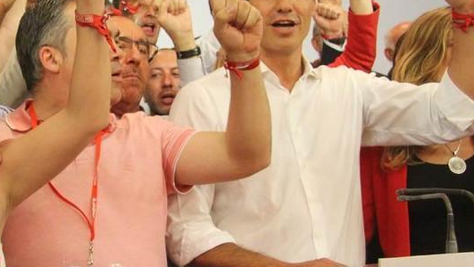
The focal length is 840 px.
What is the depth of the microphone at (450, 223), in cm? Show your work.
Edges: (403, 188), (458, 252)
True size across the line of sight ≈ 17.4 cm
Size in the image = sqrt((458 - 403)^2 + (252 - 188)^2) = 84 px
Depth = focal length * true size / size in the image = 840 * 17.4 / 84 = 174.0 cm
